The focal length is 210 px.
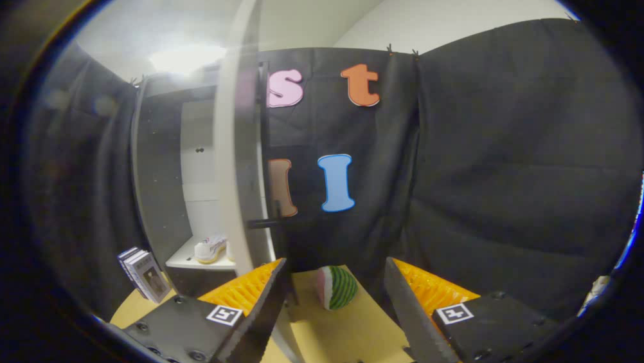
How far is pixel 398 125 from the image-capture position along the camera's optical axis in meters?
0.963

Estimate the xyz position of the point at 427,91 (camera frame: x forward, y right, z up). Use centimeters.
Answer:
(86.9, 52.0, 52.3)

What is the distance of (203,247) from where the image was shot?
503 mm

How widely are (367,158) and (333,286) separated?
0.696 meters

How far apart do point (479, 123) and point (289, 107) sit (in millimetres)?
844

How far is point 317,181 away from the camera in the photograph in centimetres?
101.3

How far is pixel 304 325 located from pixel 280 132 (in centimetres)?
93.8

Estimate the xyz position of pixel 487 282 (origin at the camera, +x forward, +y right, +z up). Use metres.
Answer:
(0.527, 0.621, -0.460)

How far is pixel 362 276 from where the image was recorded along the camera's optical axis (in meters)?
1.119

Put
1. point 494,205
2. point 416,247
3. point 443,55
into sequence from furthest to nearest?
point 416,247 → point 443,55 → point 494,205

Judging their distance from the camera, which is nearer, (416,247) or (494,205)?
(494,205)

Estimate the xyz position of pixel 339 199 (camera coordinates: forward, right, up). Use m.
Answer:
(1.036, 0.083, -0.101)

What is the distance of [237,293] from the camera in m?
0.098

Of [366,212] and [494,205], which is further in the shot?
[366,212]

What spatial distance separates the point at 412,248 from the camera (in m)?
1.005

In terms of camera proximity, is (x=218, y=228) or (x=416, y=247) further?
(x=416, y=247)

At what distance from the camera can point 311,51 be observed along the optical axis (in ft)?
3.048

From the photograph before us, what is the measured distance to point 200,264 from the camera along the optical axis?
0.492m

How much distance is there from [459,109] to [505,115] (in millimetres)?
237

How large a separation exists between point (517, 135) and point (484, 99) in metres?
0.220

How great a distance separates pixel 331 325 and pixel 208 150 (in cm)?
87.1

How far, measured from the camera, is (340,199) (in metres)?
1.037

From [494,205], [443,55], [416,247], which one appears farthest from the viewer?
[416,247]
